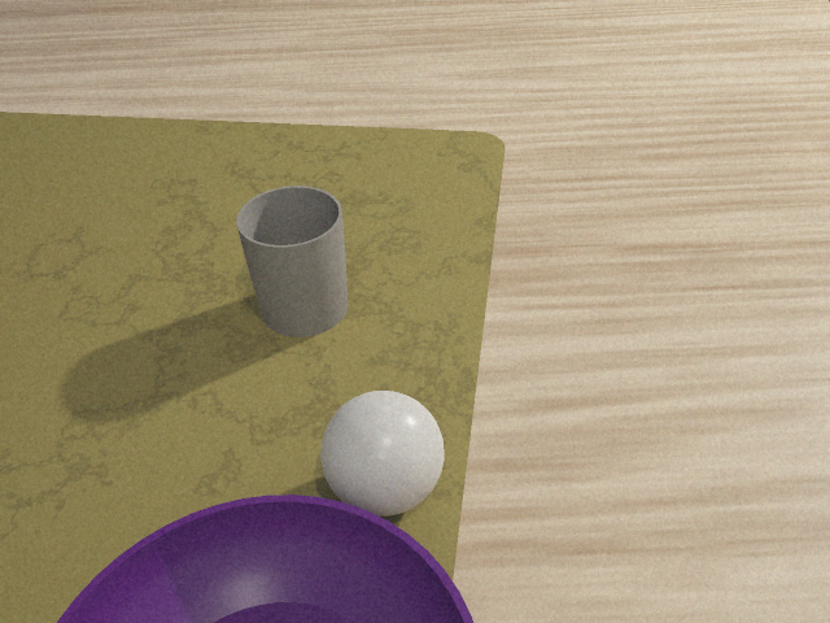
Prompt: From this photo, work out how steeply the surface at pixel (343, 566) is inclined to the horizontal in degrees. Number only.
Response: 46

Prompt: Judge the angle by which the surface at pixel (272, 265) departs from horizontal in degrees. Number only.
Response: 88

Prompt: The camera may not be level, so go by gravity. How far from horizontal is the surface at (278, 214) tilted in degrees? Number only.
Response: 88

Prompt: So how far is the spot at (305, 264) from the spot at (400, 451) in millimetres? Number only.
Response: 94

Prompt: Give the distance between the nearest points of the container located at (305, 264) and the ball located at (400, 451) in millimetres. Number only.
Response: 62

